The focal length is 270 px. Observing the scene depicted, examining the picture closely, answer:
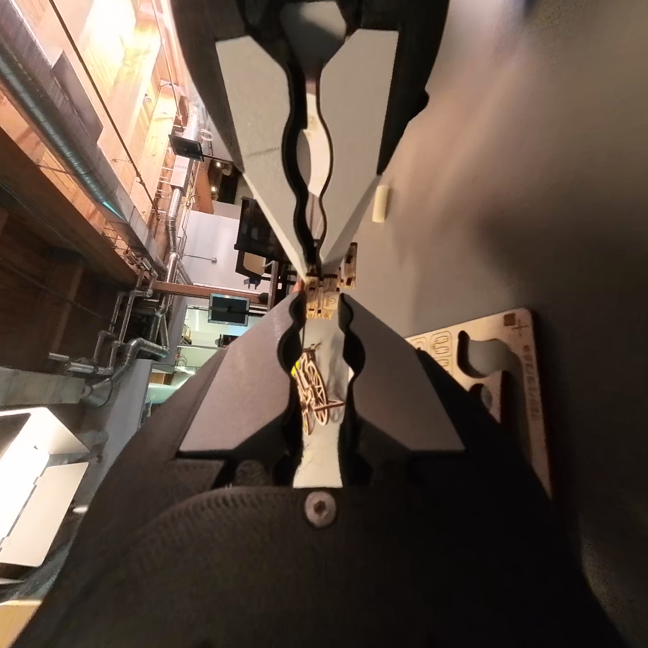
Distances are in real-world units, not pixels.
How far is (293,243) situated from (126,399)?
541.9 cm

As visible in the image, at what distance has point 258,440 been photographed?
2.60 inches

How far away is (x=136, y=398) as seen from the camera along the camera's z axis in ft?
14.457

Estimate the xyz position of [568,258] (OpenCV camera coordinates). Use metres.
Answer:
(0.075, -0.020, 0.083)

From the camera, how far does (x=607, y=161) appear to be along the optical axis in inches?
3.02

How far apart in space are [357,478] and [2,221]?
3947mm

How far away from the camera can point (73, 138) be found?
251.3 cm

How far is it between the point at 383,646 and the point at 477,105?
0.616 ft

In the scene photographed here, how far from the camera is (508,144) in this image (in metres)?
0.110

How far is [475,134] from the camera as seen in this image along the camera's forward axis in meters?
0.130

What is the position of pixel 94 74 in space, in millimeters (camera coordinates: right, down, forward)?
(-3216, -3490, 3807)

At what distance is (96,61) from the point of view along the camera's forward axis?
12.498ft

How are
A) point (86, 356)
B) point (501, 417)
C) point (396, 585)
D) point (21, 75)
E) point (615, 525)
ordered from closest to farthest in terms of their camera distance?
point (396, 585) < point (615, 525) < point (501, 417) < point (21, 75) < point (86, 356)

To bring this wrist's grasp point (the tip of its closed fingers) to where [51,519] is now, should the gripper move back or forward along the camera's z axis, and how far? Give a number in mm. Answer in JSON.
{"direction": "forward", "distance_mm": 391}

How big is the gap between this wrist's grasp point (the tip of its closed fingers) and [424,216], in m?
0.079

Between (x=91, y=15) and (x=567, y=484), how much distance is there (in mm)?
5483

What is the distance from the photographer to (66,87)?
2.349 m

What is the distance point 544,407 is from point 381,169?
103 mm

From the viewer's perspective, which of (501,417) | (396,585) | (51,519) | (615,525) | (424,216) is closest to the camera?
(396,585)

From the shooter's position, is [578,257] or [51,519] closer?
[578,257]

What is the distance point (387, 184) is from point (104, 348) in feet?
17.767

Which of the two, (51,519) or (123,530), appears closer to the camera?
(123,530)

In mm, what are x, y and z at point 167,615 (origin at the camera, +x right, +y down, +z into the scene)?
(-22, 42, 39)

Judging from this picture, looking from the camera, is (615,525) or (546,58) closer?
(615,525)

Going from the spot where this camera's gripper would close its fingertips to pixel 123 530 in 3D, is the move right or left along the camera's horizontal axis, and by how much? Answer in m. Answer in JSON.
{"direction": "left", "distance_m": 0.037}

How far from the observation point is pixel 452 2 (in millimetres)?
163

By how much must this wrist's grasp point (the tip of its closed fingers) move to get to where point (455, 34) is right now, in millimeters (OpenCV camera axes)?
(75, -150, 3)
